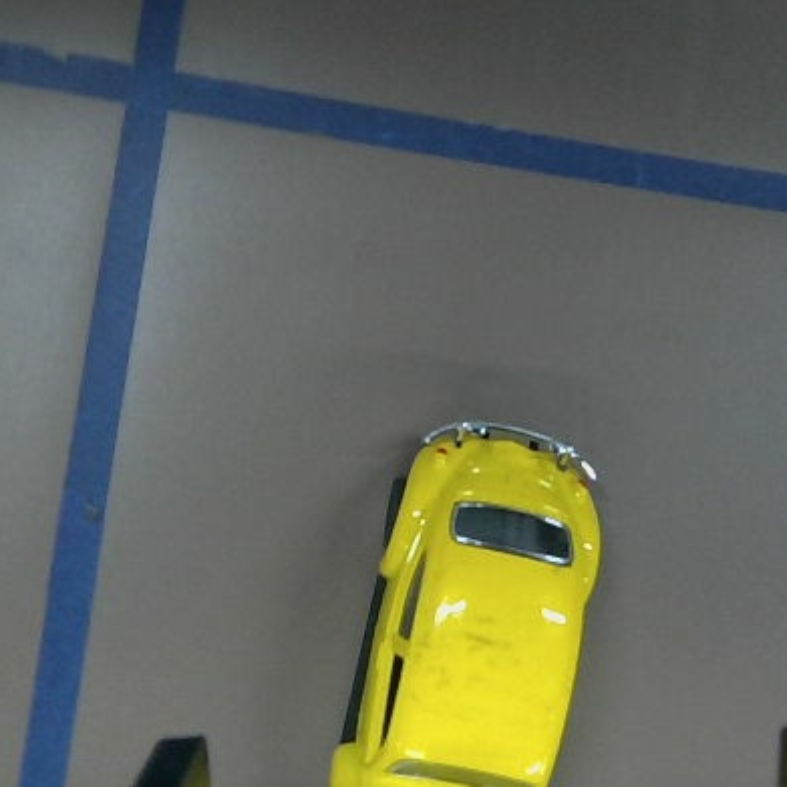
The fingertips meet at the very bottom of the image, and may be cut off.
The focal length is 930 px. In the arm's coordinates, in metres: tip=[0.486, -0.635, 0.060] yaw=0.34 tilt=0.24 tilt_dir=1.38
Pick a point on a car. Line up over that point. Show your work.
Car: at (488, 568)
Going straight down, the gripper lands at: (467, 730)
Error right in the picture ≈ 0.005 m
Error up in the picture ≈ 0.031 m
Picture right, in the arm's axes = (cos(yaw), sin(yaw)) = (cos(0.34), sin(0.34)) = (0.943, 0.333)
Picture up, in the arm's axes = (-sin(yaw), cos(yaw)) = (-0.333, 0.943)
Move = error right × picture right + error up × picture up = 0.005 × (0.943, 0.333) + 0.031 × (-0.333, 0.943) = (-0.006, 0.031) m
Goal = tip + move = (0.486, -0.635) + (-0.006, 0.031) = (0.480, -0.604) m
Distance to move = √((-0.006)² + 0.031²) = 0.032 m
Lined up before moving (within 0.02 m)? 0.032 ≥ 0.02, so no
